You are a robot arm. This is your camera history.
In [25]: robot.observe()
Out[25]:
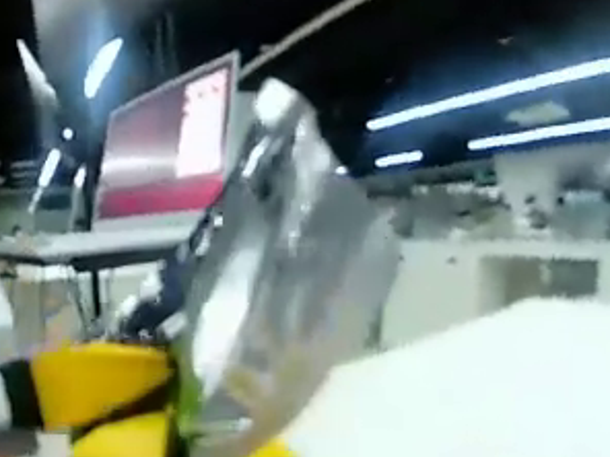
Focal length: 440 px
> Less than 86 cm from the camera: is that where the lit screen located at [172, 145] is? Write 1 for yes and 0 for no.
1
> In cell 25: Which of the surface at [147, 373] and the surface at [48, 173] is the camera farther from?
the surface at [48, 173]
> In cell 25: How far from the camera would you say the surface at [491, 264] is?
244.4 cm
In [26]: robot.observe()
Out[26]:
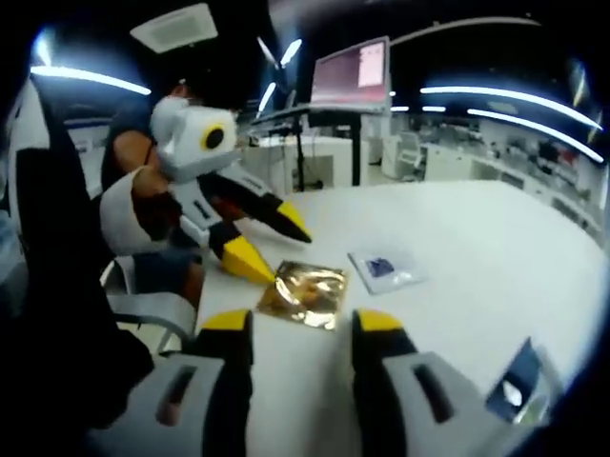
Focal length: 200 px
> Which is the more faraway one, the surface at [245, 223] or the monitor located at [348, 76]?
the monitor located at [348, 76]
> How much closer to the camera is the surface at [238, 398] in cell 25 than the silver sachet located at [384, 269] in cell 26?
9.4 cm
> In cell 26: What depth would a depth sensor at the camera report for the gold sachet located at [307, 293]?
15.1 cm
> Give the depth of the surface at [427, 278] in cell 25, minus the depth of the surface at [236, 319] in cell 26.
252.5 cm
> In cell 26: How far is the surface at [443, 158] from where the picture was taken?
201.2 cm
